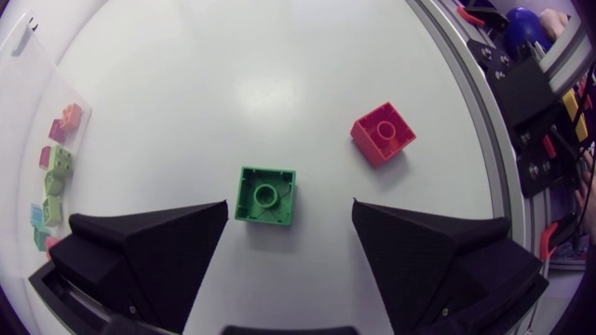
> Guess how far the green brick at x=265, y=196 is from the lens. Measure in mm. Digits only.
119
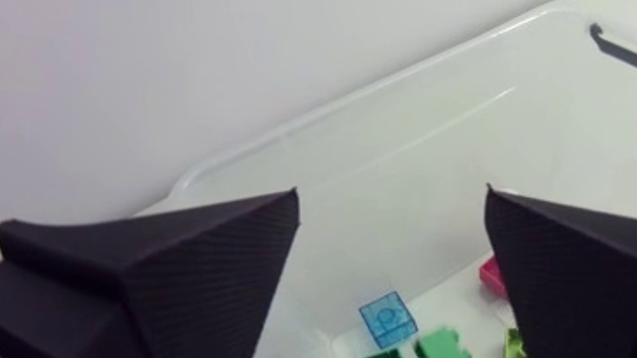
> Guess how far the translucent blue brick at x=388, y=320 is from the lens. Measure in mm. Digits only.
271
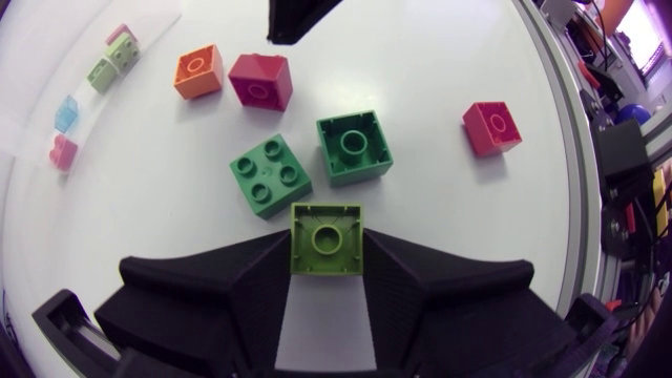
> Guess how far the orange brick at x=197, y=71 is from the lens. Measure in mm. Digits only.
139
